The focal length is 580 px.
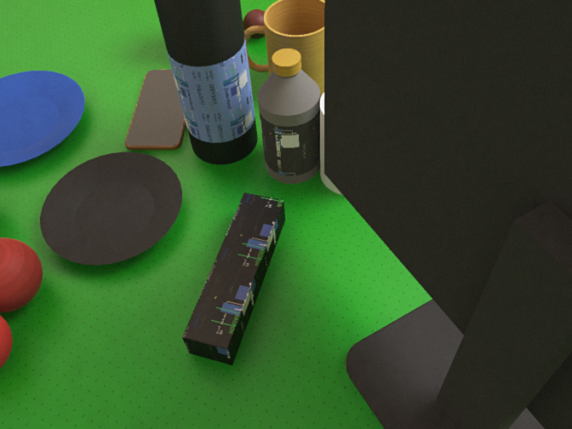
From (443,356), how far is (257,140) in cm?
35.9

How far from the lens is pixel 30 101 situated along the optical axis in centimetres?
82.3

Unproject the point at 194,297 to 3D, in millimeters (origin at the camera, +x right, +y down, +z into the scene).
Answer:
(-99, 90, 616)

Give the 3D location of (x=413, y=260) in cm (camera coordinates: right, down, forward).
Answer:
(11.1, 4.0, 50.8)

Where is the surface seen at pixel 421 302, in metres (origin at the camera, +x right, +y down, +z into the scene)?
(0.140, 0.091, 0.600)

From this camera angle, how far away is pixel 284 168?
0.69m

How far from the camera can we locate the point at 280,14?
77.3 centimetres

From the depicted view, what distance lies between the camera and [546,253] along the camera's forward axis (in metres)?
0.30

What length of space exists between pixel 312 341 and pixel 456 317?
0.509ft

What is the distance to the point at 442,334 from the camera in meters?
0.57

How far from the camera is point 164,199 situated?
0.69 m

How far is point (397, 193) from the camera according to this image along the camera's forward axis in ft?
1.57

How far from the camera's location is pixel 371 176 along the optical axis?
1.663ft

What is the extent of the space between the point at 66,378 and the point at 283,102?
36.0 centimetres

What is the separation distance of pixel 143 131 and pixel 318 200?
10.28 inches

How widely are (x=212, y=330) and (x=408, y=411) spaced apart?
0.635 feet

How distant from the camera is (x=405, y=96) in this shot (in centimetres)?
40.4
